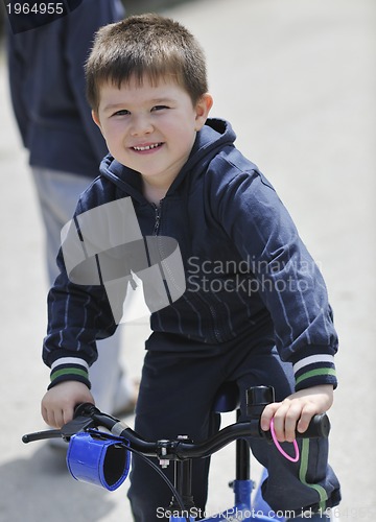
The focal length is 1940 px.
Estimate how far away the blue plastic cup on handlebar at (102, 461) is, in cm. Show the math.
Opposite edges: (66, 461), (130, 461)
Physical size ~ 14.9 cm
Apparent size = 130 - 66 = 64 px
Distance = focal length * physical size / apparent size = 1940 * 14.9 / 64 = 451.7 cm
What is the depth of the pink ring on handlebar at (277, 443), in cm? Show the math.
Opposite edges: (269, 428), (299, 455)
Physical size ~ 9.8 cm
Apparent size = sqrt((299 - 269)**2 + (455 - 428)**2) = 40 px
Distance = focal length * physical size / apparent size = 1940 * 9.8 / 40 = 475.3 cm
